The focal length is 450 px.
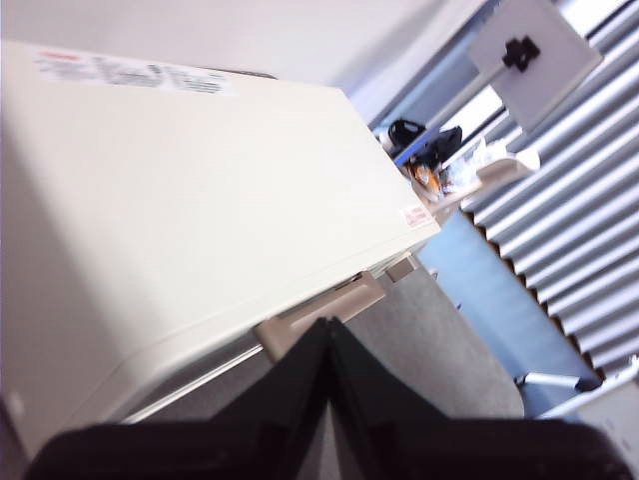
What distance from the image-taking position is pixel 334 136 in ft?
1.43

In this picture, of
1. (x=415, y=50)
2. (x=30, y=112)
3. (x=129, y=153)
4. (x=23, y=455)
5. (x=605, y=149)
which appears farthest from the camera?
(x=605, y=149)

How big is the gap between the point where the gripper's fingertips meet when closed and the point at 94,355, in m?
0.13

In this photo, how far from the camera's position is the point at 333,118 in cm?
45.6

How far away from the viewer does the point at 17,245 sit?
0.23 metres

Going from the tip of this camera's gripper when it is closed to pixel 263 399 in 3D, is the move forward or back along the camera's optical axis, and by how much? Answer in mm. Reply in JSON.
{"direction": "back", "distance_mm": 38}

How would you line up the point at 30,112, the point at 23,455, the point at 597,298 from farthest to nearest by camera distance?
1. the point at 597,298
2. the point at 23,455
3. the point at 30,112

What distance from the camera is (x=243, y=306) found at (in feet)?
0.81

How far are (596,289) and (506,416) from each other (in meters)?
2.58

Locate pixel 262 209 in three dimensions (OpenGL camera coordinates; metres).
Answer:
(-0.044, 0.021, -0.303)

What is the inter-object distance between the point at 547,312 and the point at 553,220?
67.7 centimetres

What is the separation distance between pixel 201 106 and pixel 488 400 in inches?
25.07

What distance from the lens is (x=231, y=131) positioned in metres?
0.33

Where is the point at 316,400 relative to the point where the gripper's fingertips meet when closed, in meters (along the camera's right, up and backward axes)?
(-0.003, -0.005, 0.024)

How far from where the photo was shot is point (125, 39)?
1.936 ft

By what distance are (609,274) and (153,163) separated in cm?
316.1

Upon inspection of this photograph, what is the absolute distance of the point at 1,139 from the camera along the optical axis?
221 mm

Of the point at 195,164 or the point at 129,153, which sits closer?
the point at 129,153

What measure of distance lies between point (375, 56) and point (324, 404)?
110.6 centimetres

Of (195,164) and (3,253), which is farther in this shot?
(195,164)

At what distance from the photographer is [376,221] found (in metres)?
0.40

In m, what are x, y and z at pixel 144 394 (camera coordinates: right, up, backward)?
(-0.093, -0.078, -0.232)

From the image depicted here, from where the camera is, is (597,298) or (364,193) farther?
(597,298)

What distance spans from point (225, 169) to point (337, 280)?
0.355 feet

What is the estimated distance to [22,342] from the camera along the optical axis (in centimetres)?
25.1

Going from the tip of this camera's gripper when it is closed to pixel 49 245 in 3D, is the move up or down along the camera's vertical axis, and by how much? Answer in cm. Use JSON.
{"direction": "up", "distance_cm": 2.7}

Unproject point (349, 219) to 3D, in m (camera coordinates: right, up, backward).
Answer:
(0.019, 0.017, -0.369)
